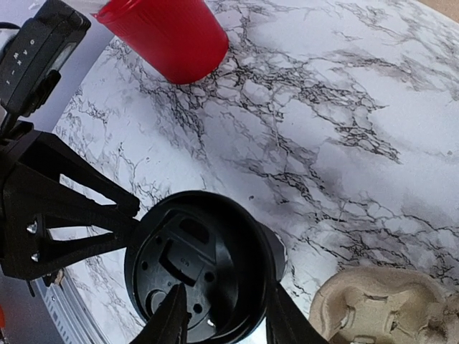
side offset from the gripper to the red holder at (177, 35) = left by 4.9 cm
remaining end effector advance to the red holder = 21.0 cm
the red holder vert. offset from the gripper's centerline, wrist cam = up by 11.3 cm
